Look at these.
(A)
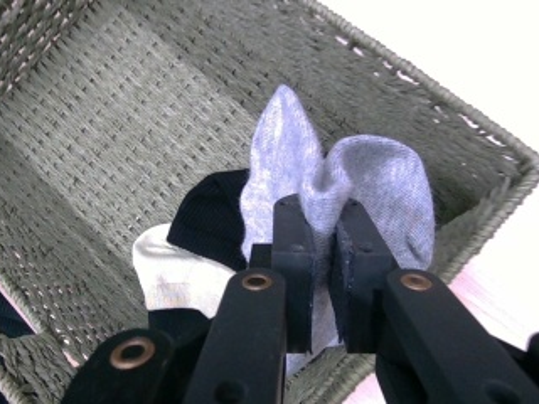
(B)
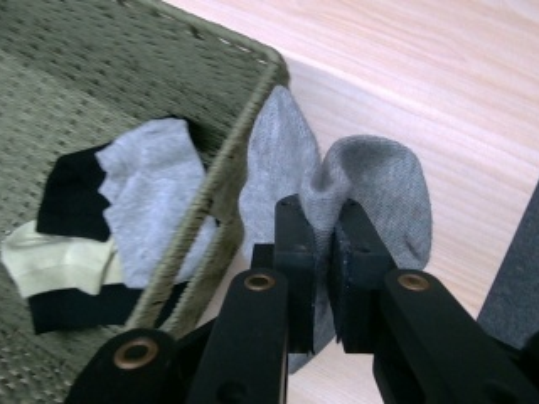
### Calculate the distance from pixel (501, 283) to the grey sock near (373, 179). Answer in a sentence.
The actual distance between pixel (501, 283) and the grey sock near (373, 179) is close to 94.1 centimeters.

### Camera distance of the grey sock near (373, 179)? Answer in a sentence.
The estimated depth of the grey sock near (373, 179) from the camera is 12.6 centimeters.

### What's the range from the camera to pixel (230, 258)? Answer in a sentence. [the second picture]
Measured from the camera, pixel (230, 258) is 28.3 centimeters away.

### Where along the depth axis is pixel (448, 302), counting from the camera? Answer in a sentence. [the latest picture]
The range from the camera to pixel (448, 302) is 6.4 centimeters.

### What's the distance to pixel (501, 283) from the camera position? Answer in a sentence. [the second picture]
From the lens, pixel (501, 283) is about 87.3 centimeters away.

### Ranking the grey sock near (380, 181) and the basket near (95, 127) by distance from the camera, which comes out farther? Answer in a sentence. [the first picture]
Between the grey sock near (380, 181) and the basket near (95, 127), the more distant from the lens is the basket.

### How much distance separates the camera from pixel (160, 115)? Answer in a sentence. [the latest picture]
Seen from the camera, pixel (160, 115) lies at a depth of 31.9 centimeters.

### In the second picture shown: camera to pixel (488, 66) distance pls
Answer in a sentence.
Pixel (488, 66) has a depth from the camera of 28.4 centimeters.

